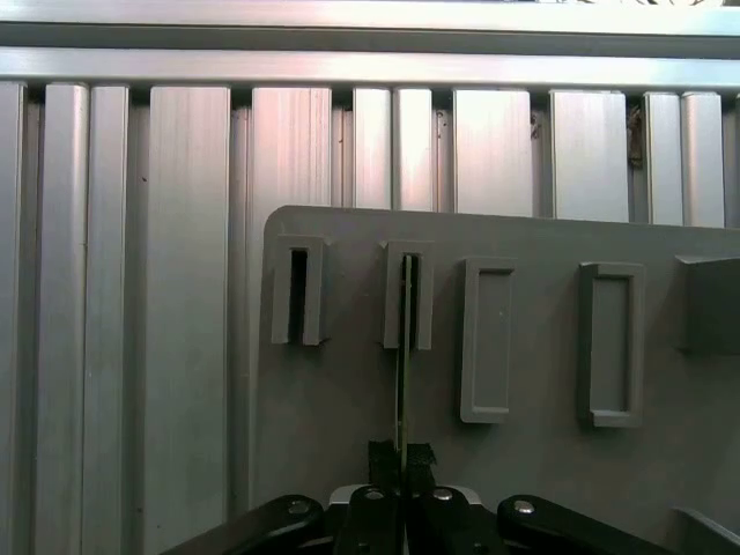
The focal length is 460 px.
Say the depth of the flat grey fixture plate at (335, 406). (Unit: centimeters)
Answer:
16.8
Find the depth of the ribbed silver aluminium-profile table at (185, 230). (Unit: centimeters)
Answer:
17.7
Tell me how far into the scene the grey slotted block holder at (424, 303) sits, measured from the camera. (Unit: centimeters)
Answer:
14.7
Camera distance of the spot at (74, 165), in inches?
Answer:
6.9
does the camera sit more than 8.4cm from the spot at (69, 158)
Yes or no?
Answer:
yes
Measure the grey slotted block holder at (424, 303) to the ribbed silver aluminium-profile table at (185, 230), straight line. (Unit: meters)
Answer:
0.097
